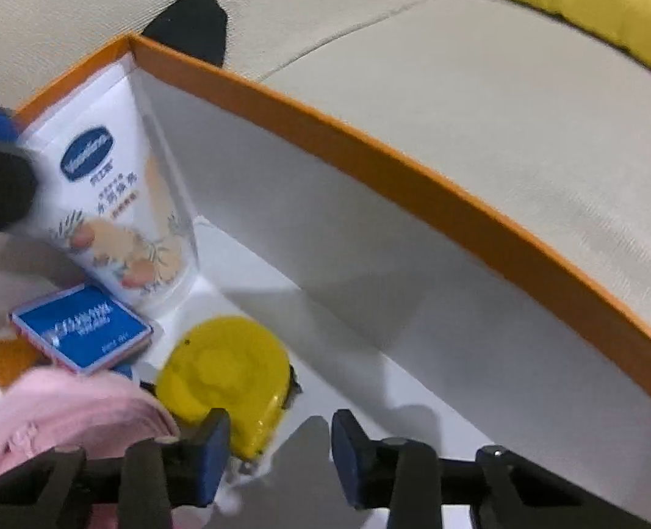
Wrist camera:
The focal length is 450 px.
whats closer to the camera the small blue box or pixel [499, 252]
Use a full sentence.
Looking at the small blue box and pixel [499, 252], what sits nearer the lens is pixel [499, 252].
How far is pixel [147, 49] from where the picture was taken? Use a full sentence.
The camera is separated from pixel [147, 49] by 145 mm.
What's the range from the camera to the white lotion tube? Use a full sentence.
The camera sees the white lotion tube at a depth of 168 mm.
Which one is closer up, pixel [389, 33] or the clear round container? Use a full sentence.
I can't find the clear round container in this picture.
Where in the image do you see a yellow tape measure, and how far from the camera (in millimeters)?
[228, 381], 158 mm
